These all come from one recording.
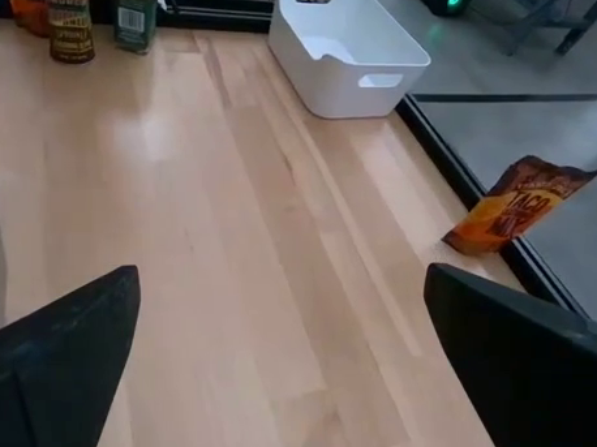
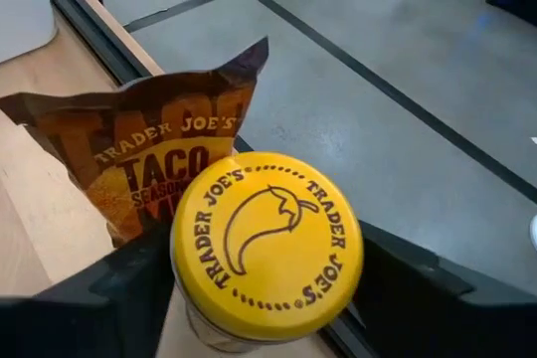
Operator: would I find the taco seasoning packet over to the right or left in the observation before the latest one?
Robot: right
